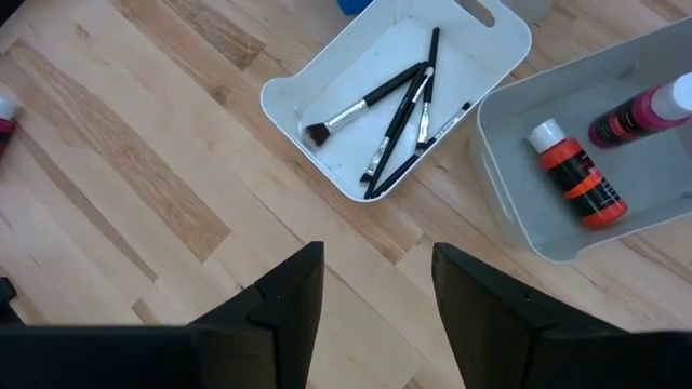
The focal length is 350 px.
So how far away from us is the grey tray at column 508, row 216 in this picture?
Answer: 28.0 centimeters.
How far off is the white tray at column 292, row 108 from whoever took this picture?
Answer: 34.4 centimeters.
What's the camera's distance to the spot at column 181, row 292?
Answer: 36.3 centimeters.
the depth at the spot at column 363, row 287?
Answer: 34.0 centimeters.
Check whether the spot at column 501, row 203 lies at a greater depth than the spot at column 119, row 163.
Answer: No.
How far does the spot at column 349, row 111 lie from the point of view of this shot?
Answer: 34.9 centimeters.
